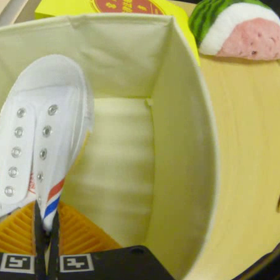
Query: How far back from the lens is the open storage box @ [187, 148]?
Result: 0.169 m
Query: The point at [145, 68] is how far from the camera?
Result: 0.211 m
Query: Give the depth of the point at [151, 216] relative to the camera.
Result: 0.252 m
Query: How far into the scene is the point at [219, 126], counting from the camera?
Result: 0.313 m
